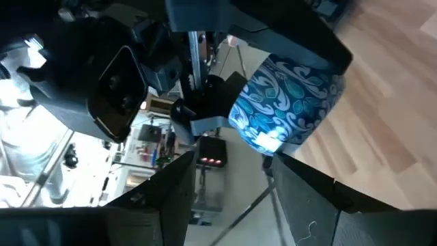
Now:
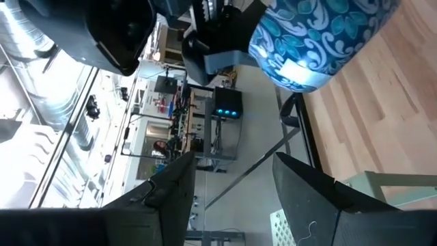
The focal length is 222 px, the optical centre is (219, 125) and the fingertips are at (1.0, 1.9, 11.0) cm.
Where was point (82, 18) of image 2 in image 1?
[85, 101]
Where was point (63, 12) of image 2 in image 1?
[69, 96]
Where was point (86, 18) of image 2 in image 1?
[88, 100]
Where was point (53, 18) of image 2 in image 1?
[58, 100]
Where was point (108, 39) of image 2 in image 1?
[105, 115]
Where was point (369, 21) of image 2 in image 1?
[322, 103]
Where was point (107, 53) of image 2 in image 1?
[103, 126]
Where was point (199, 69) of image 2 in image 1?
[186, 131]
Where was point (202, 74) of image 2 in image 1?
[189, 136]
